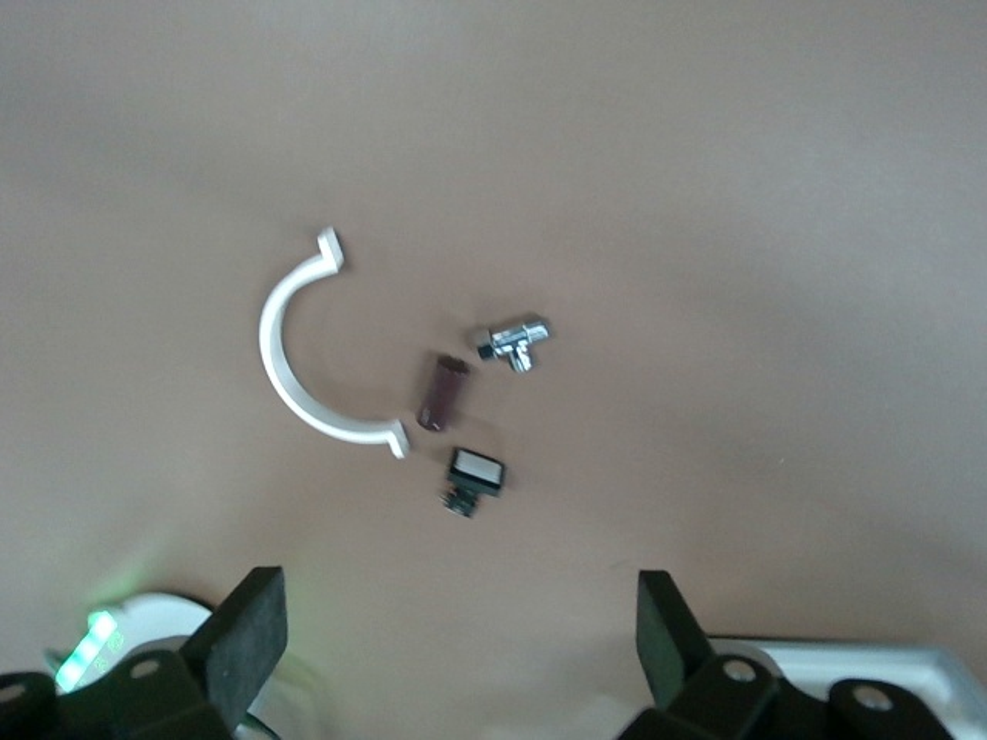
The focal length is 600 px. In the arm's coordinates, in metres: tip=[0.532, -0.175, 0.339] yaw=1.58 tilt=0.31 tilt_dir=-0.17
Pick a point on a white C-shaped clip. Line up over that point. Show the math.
White C-shaped clip: pixel (272, 339)
Spot straight below the gripper: (508, 291)
Gap right in the image: about -0.197 m
Gap up in the image: about -0.037 m
Image right, in the arm's axes = (cos(yaw), sin(yaw)) = (cos(1.58), sin(1.58)) = (-0.009, 1.000)
Image up, in the arm's axes = (-sin(yaw), cos(yaw)) = (-1.000, -0.009)
Move = gap right * image right + gap up * image up = -0.197 * (-0.009, 1.000) + (-0.037) * (-1.000, -0.009) = (0.039, -0.197) m
Goal = tip + move = (0.532, -0.175) + (0.039, -0.197) = (0.571, -0.372) m
Distance to move = sqrt(0.039^2 + (-0.197)^2) = 0.201 m
Lined up already (within 0.02 m)? 0.201 >= 0.02, so no
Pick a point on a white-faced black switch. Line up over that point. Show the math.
White-faced black switch: pixel (475, 474)
Spot straight below the gripper: (508, 291)
Gap right in the image: about -0.029 m
Gap up in the image: about -0.159 m
Image right, in the arm's axes = (cos(yaw), sin(yaw)) = (cos(1.58), sin(1.58)) = (-0.009, 1.000)
Image up, in the arm's axes = (-sin(yaw), cos(yaw)) = (-1.000, -0.009)
Move = gap right * image right + gap up * image up = -0.029 * (-0.009, 1.000) + (-0.159) * (-1.000, -0.009) = (0.159, -0.028) m
Goal = tip + move = (0.532, -0.175) + (0.159, -0.028) = (0.691, -0.203) m
Distance to move = sqrt(0.159^2 + (-0.028)^2) = 0.161 m
Lined up already (within 0.02 m)? 0.161 >= 0.02, so no
